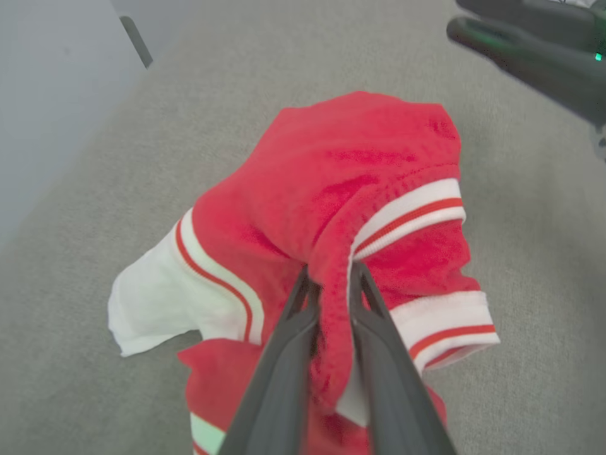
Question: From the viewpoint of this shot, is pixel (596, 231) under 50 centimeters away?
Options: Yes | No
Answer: Yes

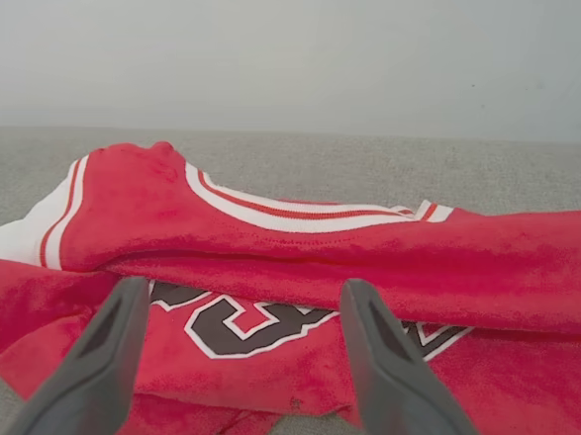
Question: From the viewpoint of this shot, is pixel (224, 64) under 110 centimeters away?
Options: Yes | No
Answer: Yes

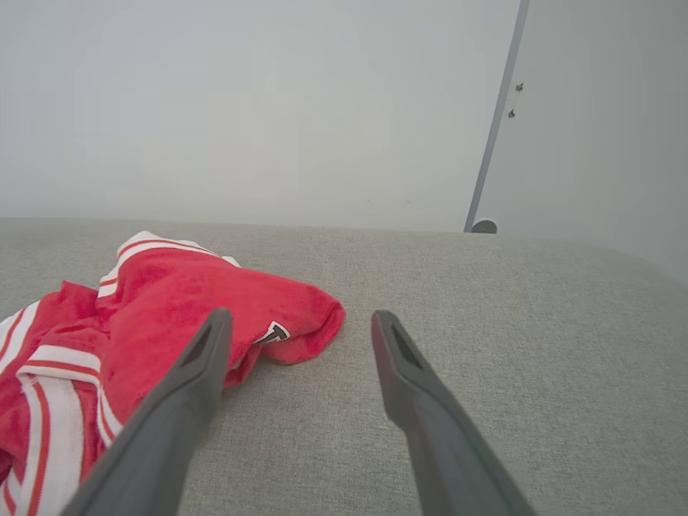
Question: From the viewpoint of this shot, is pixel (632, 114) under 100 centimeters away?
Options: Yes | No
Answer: Yes

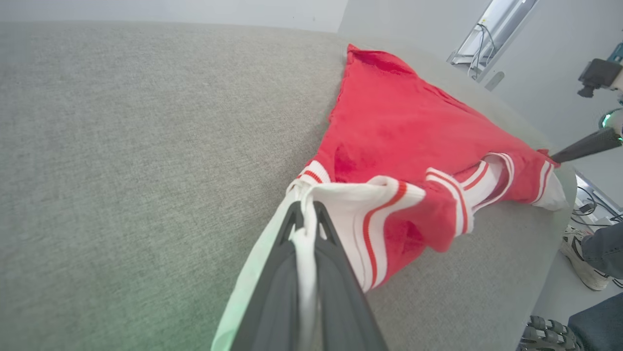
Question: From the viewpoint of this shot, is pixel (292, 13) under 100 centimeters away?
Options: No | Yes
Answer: Yes

